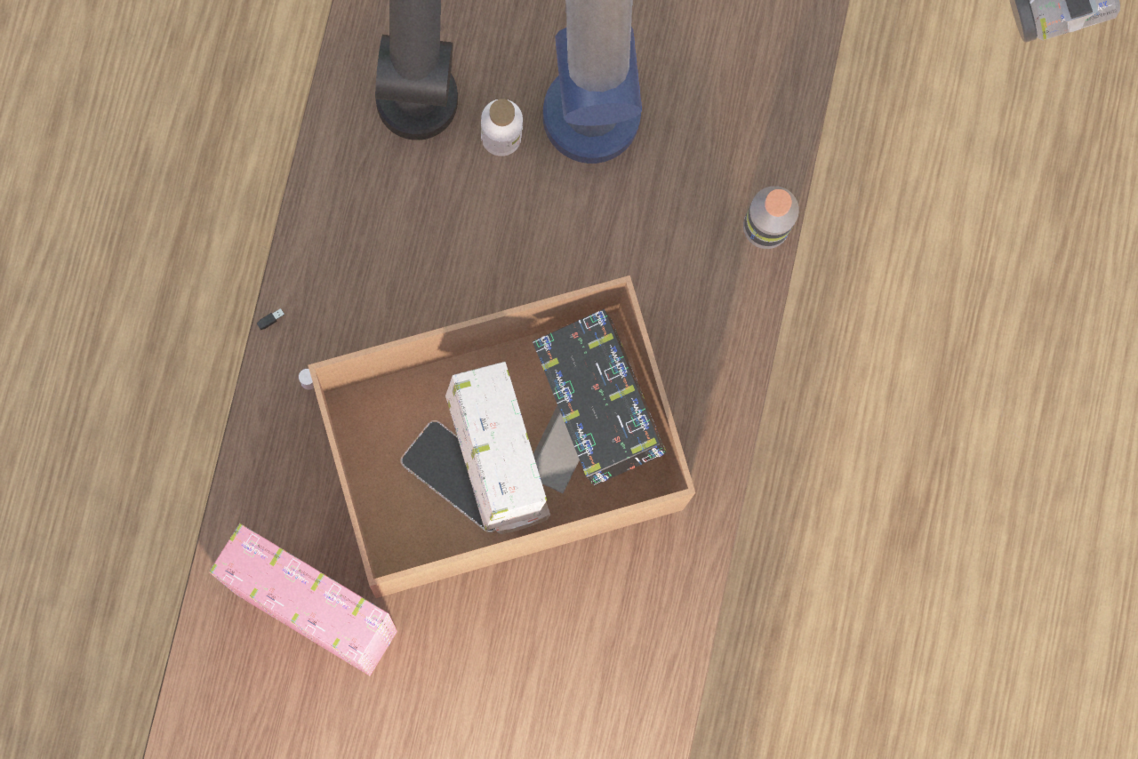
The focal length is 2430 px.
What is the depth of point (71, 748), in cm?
365.7
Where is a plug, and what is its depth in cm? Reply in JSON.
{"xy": [269, 319], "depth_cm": 291.6}
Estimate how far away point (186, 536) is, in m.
3.717
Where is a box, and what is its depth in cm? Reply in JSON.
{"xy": [304, 599], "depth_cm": 257.9}
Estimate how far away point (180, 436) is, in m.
3.742
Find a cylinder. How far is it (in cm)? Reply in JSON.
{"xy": [306, 379], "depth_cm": 287.9}
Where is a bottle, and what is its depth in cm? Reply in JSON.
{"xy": [501, 127], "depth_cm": 287.9}
